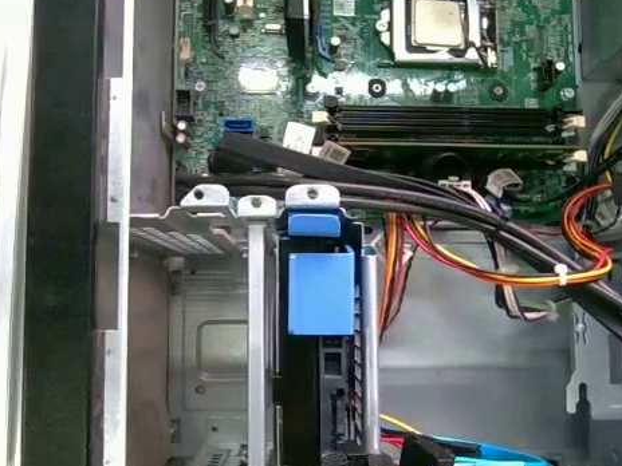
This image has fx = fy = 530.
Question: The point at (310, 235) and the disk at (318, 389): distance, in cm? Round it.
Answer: Approx. 5cm

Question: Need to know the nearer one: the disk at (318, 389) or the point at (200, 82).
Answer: The disk at (318, 389)

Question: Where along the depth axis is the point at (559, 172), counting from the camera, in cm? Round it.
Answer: Approx. 32cm

